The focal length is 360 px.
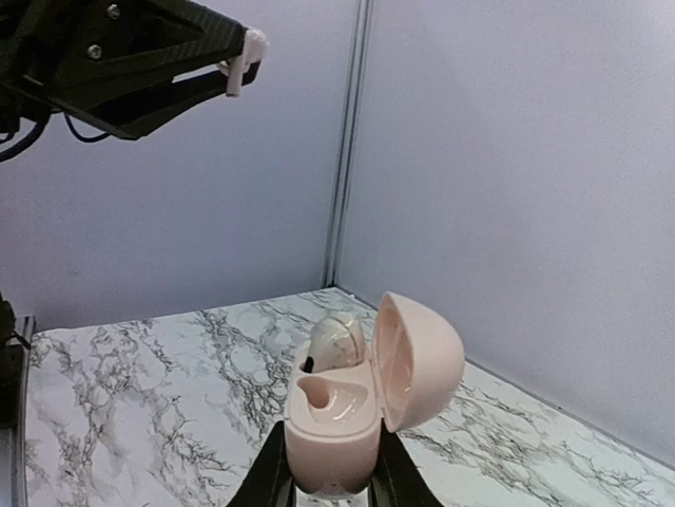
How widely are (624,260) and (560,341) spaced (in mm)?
175

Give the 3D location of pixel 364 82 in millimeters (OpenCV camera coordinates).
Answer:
(92, -424, 850)

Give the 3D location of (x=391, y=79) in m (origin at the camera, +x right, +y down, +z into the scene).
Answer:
(0.149, -0.401, 0.781)

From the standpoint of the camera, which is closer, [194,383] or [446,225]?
[194,383]

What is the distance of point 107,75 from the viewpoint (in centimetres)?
11.5

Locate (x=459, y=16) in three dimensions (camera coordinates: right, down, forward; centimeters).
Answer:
(27.2, -48.6, 61.3)

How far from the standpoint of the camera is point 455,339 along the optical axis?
0.07 meters

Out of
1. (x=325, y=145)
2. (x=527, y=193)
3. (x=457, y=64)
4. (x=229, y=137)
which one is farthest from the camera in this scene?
(x=325, y=145)

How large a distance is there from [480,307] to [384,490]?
64.1 centimetres

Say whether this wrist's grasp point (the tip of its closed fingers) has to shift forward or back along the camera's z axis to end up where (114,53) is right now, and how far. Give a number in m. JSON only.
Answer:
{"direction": "forward", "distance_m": 0.029}

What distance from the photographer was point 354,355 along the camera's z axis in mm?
88

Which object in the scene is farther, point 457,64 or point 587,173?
point 457,64

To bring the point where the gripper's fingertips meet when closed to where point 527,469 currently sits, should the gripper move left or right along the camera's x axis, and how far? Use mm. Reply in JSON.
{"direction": "right", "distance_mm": 258}

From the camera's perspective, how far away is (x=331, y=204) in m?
0.94

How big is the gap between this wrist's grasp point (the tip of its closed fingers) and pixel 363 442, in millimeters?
35

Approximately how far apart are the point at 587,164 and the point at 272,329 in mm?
631

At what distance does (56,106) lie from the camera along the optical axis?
12.9cm

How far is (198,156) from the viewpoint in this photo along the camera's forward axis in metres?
0.69

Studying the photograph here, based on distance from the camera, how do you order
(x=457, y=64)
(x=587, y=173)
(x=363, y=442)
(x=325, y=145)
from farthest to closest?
1. (x=325, y=145)
2. (x=457, y=64)
3. (x=587, y=173)
4. (x=363, y=442)

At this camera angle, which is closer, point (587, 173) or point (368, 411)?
point (368, 411)

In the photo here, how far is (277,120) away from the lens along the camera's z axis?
2.551 ft

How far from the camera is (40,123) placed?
15.5 cm

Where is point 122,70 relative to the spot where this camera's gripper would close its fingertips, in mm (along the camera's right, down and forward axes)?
(-83, -123, 23)

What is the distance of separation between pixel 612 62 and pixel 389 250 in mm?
605

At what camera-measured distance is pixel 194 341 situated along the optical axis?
0.59 m

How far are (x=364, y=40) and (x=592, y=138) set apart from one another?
2.034 feet

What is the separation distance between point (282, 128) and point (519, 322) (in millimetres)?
639
